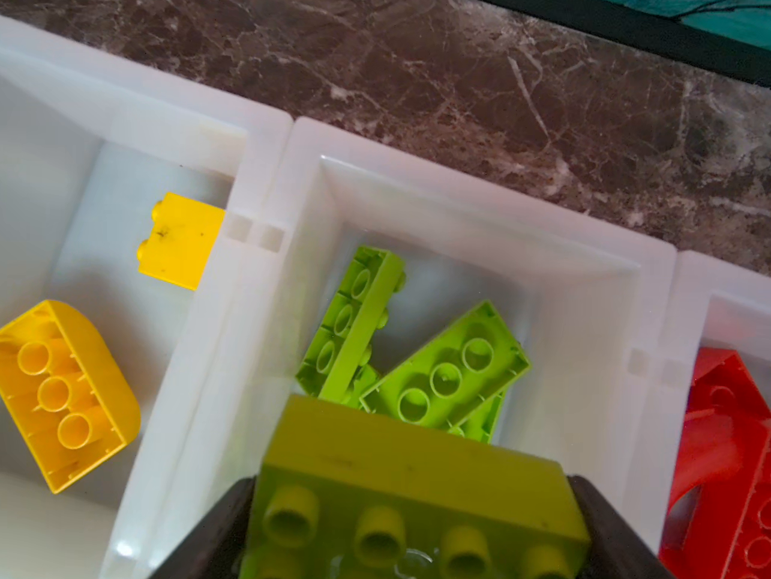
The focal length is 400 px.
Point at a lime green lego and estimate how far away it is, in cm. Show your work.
Pixel: (414, 475)
Edges: (254, 493), (575, 576)
Size in pixels = sqrt((575 - 254)^2 + (576 - 493)^2) = 332 px
Real size ≈ 5.7 cm
Distance = focal length * real size / size in pixels = 400 * 5.7 / 332 = 6.9 cm
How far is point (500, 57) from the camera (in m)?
0.209
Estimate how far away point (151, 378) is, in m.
0.181
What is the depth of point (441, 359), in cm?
16.3
